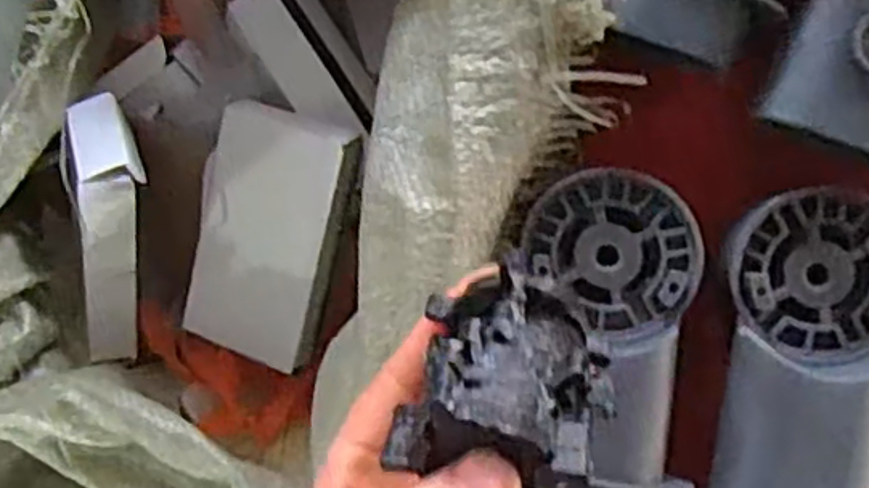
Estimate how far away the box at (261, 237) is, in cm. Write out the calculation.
Edge pixels: (295, 113), (232, 351)
Physical size ≈ 13.6 cm
Apparent size = √((295 - 232)² + (351 - 113)²) = 246 px
Focal length ≈ 950 px
Depth = focal length · physical size / apparent size = 950 · 13.6 / 246 = 52.5 cm
